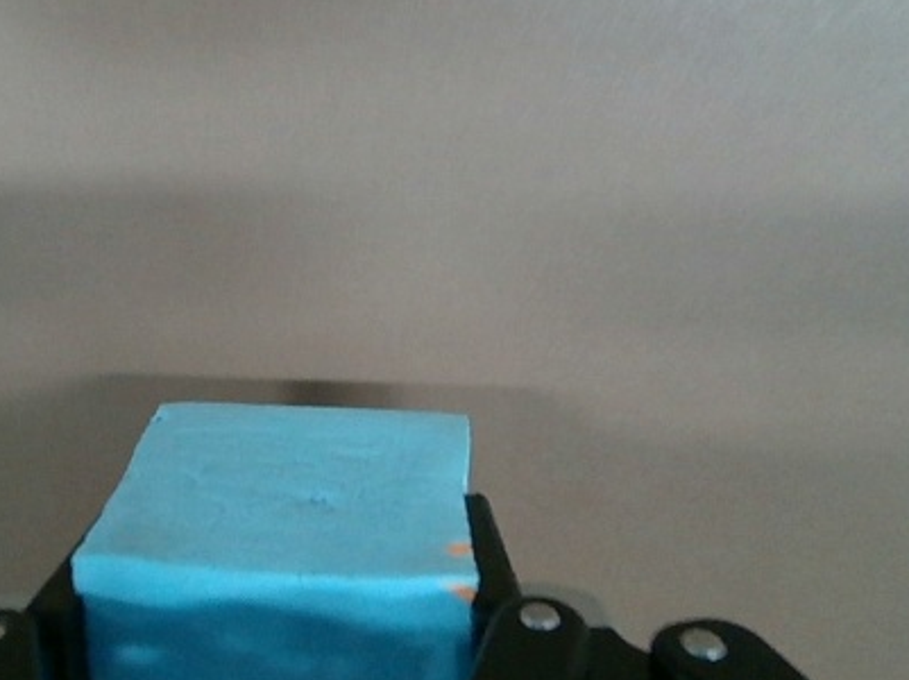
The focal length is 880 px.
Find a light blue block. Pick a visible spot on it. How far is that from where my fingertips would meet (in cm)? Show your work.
Where the fingertips would meet: at (297, 531), depth ≈ 16.4 cm
Light blue block: at (275, 565), depth ≈ 12.4 cm
Ahead = object depth − fingertip depth = 12.4 − 16.4 = -4.0 cm
Right of the fingertips ≈ 0.0 cm
Down from the fingertips ≈ -0.9 cm
Distance = √(ahead² + right² + down²) = √((-4.0)² + 0.0² + (-0.9)²) = 4.1 cm
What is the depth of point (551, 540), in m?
0.219
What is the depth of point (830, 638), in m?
0.219
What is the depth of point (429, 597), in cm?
12.1
